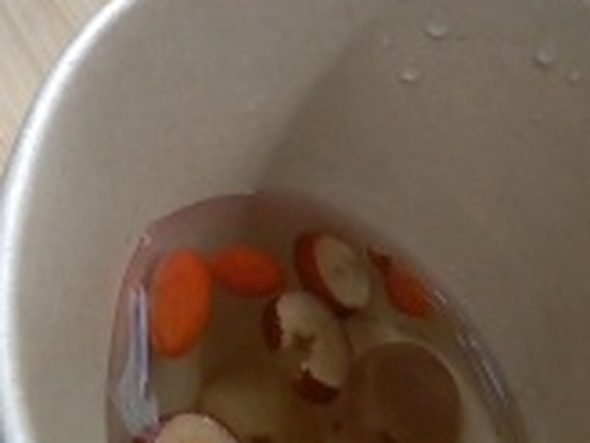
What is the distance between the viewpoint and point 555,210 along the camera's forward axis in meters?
0.109

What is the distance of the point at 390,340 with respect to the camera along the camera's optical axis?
0.136m

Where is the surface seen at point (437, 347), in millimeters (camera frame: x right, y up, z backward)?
(24, -21, -136)

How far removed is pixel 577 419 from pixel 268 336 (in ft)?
0.156

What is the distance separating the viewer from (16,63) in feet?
1.451

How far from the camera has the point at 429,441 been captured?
125 millimetres

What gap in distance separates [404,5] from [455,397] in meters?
0.064

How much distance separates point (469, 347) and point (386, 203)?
0.028 metres

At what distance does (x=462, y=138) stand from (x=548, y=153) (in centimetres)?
1.7

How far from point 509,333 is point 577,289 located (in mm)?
25

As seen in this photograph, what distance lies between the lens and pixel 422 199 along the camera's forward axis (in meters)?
0.135

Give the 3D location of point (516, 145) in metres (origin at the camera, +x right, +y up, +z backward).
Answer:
(0.032, 0.011, -0.112)

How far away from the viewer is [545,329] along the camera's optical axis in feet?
0.389

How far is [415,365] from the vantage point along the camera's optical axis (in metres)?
0.133

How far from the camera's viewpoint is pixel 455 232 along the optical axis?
0.134 meters

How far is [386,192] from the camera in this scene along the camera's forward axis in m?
0.138

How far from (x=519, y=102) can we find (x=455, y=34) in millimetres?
13

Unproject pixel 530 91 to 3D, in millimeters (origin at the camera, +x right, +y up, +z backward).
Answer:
(31, 17, -103)
